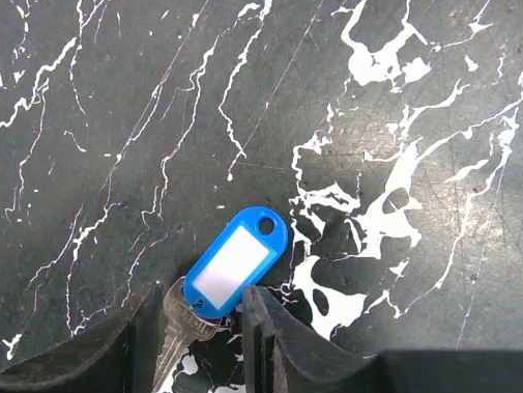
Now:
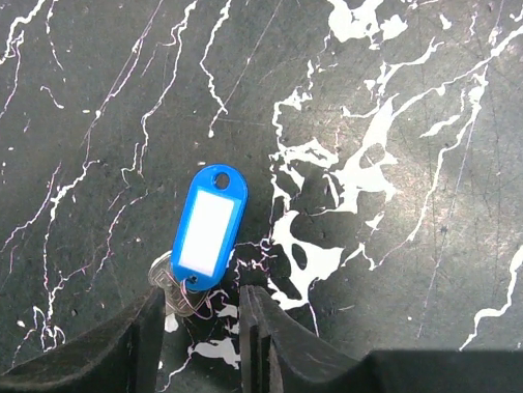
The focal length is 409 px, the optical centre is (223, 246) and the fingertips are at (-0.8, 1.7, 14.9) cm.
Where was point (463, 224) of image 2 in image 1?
[494, 272]
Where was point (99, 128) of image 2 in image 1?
[120, 171]
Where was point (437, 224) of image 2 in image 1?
[466, 272]
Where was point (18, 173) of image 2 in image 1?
[42, 214]
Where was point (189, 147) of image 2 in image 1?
[207, 191]
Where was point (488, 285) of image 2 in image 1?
out of view
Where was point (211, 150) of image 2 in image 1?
[230, 194]
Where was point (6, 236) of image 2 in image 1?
[31, 275]
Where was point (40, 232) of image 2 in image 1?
[63, 272]
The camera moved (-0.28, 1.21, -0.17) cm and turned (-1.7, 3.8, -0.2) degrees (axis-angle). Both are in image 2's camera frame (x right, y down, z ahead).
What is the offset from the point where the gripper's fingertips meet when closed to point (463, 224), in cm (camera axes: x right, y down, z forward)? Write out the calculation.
In image 1: (494, 272)
Lens distortion: small
With the camera's turn undone = (494, 272) rotated by (1.7, -3.8, 0.2) degrees = (456, 260)
Disparity in y = 260 - 224 = 36 px
Pixels from centre = 260 - 246 = 14 px
Depth = (focal length * move down - pixels from centre * move ahead) / disparity = (409 * 1.21 - 14 * (-0.17)) / 36 = (494.89 - (-2.38)) / 36 = 497.27 / 36 = 13.8 cm
Right of the camera = (x - centre x) * depth / focal length = (463 - 223) * 13.8 / 409 = 8.1 cm
Down from the camera = (y - centre y) * depth / focal length = (224 - 246) * 13.8 / 409 = -0.7 cm
From the fingertips = (right, down, depth) - fingertips = (8.1, -0.7, 13.8) - (-0.8, 1.7, 14.9) = (8.9, -2.4, -1.1) cm
Would the fingertips close on that exact spot? no
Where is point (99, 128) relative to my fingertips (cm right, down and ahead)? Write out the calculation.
In image 1: (120, 171)
Lens distortion: small
With the camera's turn undone = (120, 171) rotated by (1.7, -3.8, 0.2) degrees = (90, 156)
Disparity in y = 156 - 128 = 28 px
Pixels from centre = 156 - 246 = -90 px
Depth = (focal length * move down - pixels from centre * move ahead) / disparity = (409 * 1.21 - (-90) * (-0.17)) / 28 = (494.89 - 15.3) / 28 = 479.59 / 28 = 17.1 cm
Right of the camera = (x - centre x) * depth / focal length = (99 - 223) * 17.1 / 409 = -5.2 cm
Down from the camera = (y - centre y) * depth / focal length = (128 - 246) * 17.1 / 409 = -4.9 cm
From the fingertips = (right, down, depth) - fingertips = (-5.2, -4.9, 17.1) - (-0.8, 1.7, 14.9) = (-4.4, -6.6, 2.2) cm
Would the fingertips close on that exact spot? no
